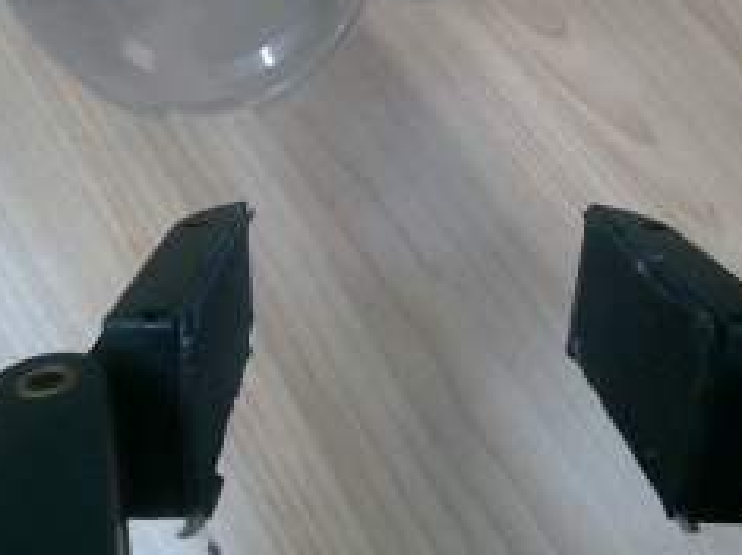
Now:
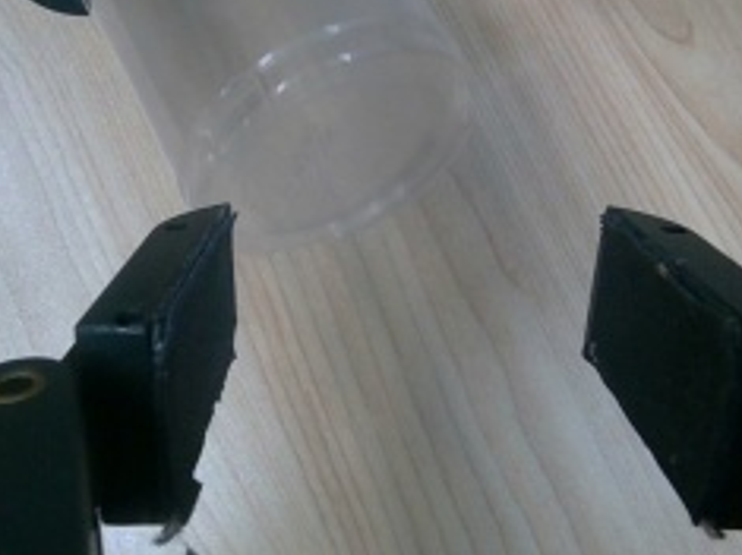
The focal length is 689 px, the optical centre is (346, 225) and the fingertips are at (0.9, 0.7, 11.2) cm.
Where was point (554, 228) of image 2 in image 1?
[466, 220]
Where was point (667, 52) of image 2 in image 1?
[546, 45]
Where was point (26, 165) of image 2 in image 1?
out of view
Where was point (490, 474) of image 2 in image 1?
[442, 470]
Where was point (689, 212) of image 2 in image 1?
[593, 187]
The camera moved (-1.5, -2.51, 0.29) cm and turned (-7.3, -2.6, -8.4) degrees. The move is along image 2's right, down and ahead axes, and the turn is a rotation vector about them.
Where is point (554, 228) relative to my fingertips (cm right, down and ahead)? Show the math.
In image 1: (466, 220)
Lens distortion: small
Corrected for the turn = (466, 220) rotated by (7.3, 2.6, 8.4) degrees = (505, 152)
Disparity in y = 152 − 228 = -76 px
Pixels from centre = 152 − 225 = -73 px
Depth = (focal length × move down − pixels from centre × move ahead) ÷ disparity = (689 × (-2.51) − (-73) × 0.29) ÷ (-76) = (-1729.39 − (-21.17)) ÷ (-76) = -1708.22 ÷ (-76) = 22.5 cm
Right of the camera = (x − centre x) × depth ÷ focal length = (554 − 346) × 22.5 ÷ 689 = 6.8 cm
Down from the camera = (y − centre y) × depth ÷ focal length = (228 − 225) × 22.5 ÷ 689 = 0.1 cm
From the fingertips = (right, down, depth) − fingertips = (6.8, 0.1, 22.5) − (0.9, 0.7, 11.2) = (5.9, -0.6, 11.3) cm
Would the fingertips close on that exact spot? no
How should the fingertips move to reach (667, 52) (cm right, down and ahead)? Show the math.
In image 1: (546, 45)
Lens distortion: small
Corrected for the turn = (546, 45) rotated by (7.3, 2.6, 8.4) degrees = (622, -20)
Disparity in y = -20 − 52 = -72 px
Pixels from centre = -20 − 225 = -245 px
Depth = (focal length × move down − pixels from centre × move ahead) ÷ disparity = (689 × (-2.51) − (-245) × 0.29) ÷ (-72) = (-1729.39 − (-71.05)) ÷ (-72) = -1658.34 ÷ (-72) = 23.0 cm
Right of the camera ≈ 10.9 cm
Down from the camera ≈ -5.9 cm
From the fingertips = (right, down, depth) − fingertips = (10.9, -5.9, 23.0) − (0.9, 0.7, 11.2) = (10.0, -6.6, 11.8) cm
Would the fingertips close on that exact spot? no
